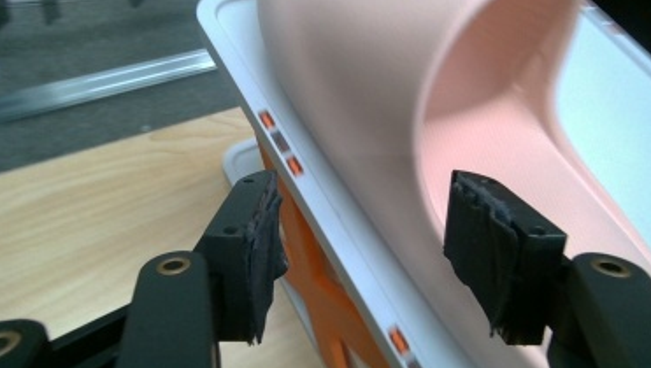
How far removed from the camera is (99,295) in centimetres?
28.7

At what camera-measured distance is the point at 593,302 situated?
0.199 ft

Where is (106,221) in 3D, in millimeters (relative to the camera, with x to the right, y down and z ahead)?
(-181, 31, 313)

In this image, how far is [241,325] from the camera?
0.256 feet

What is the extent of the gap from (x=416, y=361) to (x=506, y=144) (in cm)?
12.0

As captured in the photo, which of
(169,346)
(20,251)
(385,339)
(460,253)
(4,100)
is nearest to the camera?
(169,346)

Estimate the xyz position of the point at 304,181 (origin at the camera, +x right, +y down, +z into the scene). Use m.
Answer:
(-0.009, -0.001, 0.165)

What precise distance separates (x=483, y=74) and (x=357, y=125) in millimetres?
93

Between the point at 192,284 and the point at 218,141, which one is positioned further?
the point at 218,141

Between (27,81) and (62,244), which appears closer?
(62,244)

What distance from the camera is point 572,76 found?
0.23 m

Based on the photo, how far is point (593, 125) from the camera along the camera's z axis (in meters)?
0.21

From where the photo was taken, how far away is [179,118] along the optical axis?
1138 millimetres

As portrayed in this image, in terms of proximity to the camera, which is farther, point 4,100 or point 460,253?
point 4,100

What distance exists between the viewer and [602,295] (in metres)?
0.06

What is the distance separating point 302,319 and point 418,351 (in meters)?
0.17

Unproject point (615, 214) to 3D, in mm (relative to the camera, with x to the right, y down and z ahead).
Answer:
(142, 15, 184)

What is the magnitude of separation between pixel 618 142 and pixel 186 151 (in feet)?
1.06

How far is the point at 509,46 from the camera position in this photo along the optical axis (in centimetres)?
19.6

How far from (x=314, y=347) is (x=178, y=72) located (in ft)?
3.68

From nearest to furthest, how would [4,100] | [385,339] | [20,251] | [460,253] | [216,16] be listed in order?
[460,253] < [385,339] < [216,16] < [20,251] < [4,100]

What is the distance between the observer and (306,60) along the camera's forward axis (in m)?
0.16

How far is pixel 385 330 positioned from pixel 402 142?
70 mm
